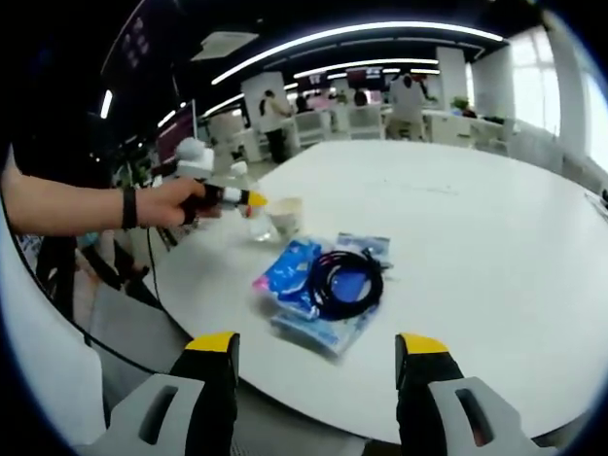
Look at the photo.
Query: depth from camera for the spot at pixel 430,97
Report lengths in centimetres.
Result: 348.0 centimetres
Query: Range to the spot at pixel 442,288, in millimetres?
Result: 252 millimetres
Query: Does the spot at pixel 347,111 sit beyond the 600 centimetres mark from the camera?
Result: No
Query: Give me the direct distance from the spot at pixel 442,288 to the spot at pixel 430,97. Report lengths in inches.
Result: 211.2 inches
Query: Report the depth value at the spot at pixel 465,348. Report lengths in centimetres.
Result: 16.5 centimetres
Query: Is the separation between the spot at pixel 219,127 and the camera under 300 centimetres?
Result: No
